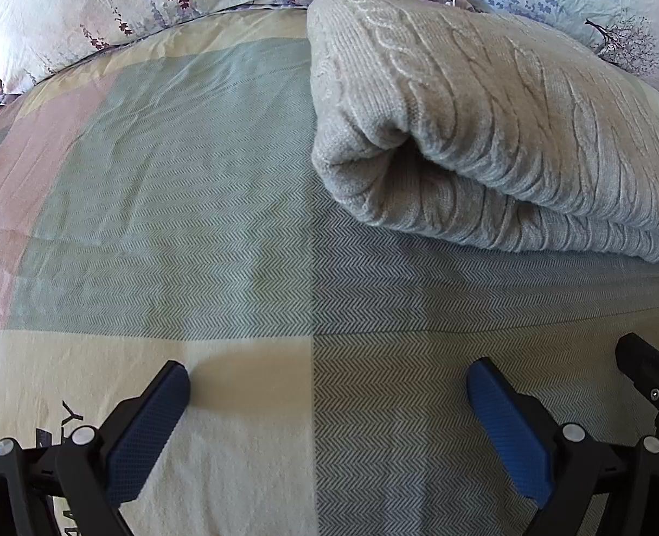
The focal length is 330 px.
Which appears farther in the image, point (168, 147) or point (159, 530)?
point (168, 147)

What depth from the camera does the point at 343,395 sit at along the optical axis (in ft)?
0.359

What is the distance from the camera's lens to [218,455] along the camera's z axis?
9.9cm

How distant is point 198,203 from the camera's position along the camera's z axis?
148 mm

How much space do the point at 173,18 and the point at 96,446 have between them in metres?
0.353

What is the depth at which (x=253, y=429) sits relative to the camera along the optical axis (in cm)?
10.4

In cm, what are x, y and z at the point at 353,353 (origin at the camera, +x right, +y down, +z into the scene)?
(0.8, 3.0, 11.6)

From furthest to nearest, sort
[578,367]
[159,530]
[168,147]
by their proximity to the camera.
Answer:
[168,147], [578,367], [159,530]

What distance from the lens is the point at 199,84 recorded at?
0.196 m

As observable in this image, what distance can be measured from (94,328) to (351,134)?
5.20 inches

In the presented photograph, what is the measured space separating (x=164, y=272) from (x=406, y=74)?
0.395 ft

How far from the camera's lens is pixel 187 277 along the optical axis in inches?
5.16

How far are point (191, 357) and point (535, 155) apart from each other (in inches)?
5.63

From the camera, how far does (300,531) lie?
0.086m

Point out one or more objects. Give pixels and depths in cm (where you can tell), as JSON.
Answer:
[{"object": "patchwork bedsheet", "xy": [168, 216], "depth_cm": 14.5}, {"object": "grey cable-knit sweater", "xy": [494, 134]}]

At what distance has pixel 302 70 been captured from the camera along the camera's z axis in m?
0.196

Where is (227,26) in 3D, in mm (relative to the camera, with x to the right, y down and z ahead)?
(-94, -222, 238)
